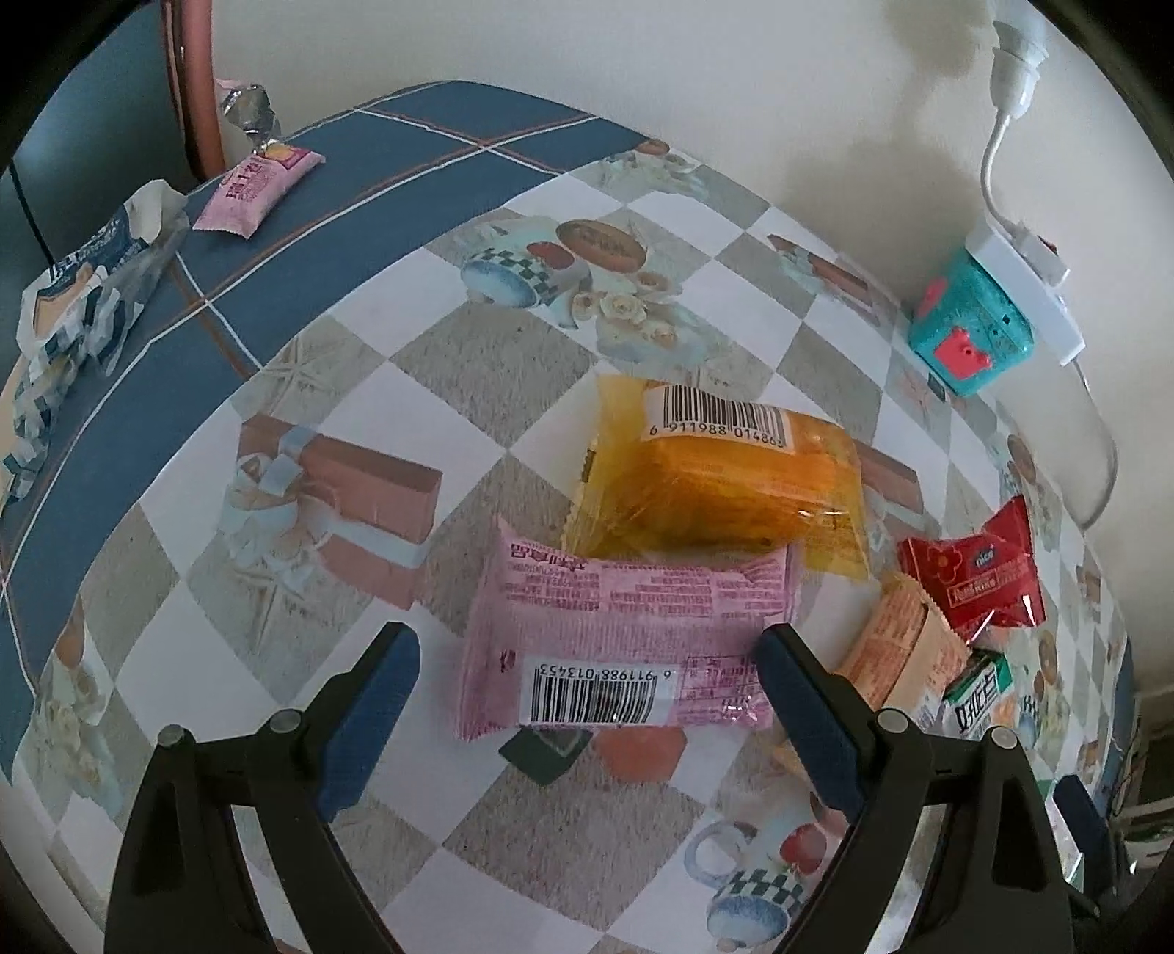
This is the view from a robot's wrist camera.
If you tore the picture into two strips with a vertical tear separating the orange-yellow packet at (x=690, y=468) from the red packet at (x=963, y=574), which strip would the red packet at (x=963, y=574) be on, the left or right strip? right
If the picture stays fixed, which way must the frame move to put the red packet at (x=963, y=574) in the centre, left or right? right
